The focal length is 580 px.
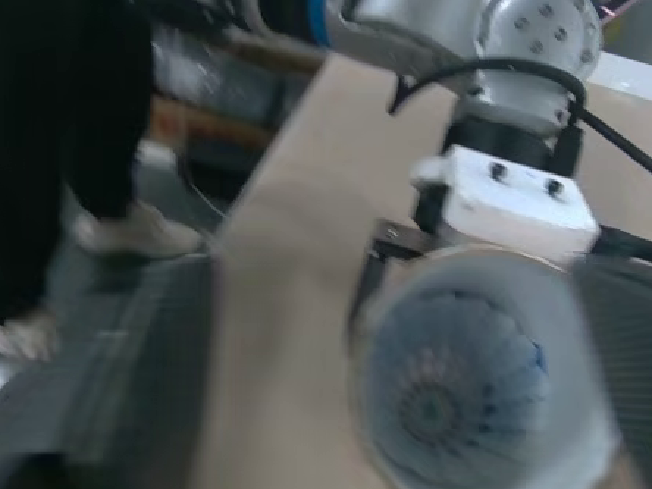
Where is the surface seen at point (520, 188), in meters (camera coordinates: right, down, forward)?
(0.068, -0.020, 0.200)

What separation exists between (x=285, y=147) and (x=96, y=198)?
0.711 m

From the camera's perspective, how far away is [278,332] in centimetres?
28.8

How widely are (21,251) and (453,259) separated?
88.1 cm

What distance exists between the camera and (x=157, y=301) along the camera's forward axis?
0.236 feet

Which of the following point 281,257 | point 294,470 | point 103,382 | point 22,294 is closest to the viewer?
point 103,382

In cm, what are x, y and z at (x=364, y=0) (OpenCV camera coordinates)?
(1.8, -11.6, 26.8)

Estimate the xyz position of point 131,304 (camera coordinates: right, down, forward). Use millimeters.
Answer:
(-24, 7, 71)

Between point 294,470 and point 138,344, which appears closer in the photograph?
point 138,344

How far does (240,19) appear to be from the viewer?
0.315 metres

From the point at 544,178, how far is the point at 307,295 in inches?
5.62

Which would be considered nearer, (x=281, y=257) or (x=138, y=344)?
(x=138, y=344)

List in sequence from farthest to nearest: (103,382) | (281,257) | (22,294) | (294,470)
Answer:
1. (22,294)
2. (281,257)
3. (294,470)
4. (103,382)

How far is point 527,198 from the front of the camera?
0.641ft

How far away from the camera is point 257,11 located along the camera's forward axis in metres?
0.308

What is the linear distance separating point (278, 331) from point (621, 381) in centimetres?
21.6

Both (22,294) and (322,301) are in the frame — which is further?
(22,294)

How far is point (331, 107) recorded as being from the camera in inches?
17.51

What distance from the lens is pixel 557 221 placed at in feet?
0.618

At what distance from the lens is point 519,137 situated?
0.807ft

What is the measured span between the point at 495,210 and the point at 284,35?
18.7 centimetres

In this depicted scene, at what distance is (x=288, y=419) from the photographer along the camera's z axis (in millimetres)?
257
